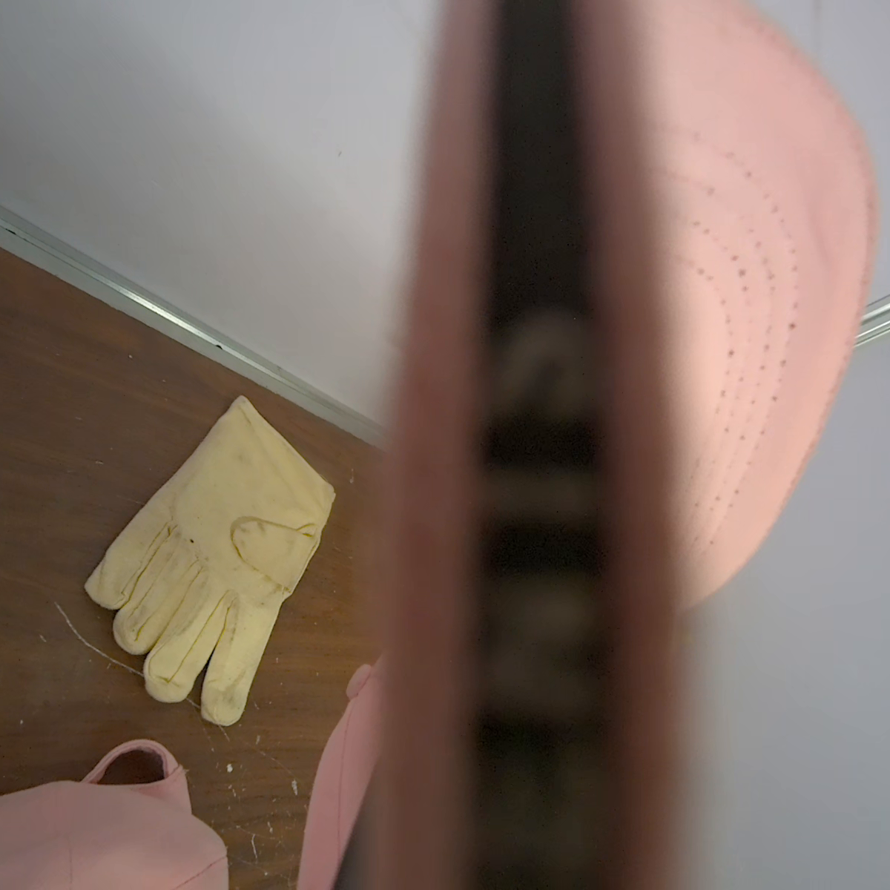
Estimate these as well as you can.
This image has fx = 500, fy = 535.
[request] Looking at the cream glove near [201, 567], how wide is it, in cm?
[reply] About 12.8cm
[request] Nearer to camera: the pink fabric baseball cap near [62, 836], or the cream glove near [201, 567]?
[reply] The pink fabric baseball cap
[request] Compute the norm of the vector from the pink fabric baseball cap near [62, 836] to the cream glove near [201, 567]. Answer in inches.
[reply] About 7.3in
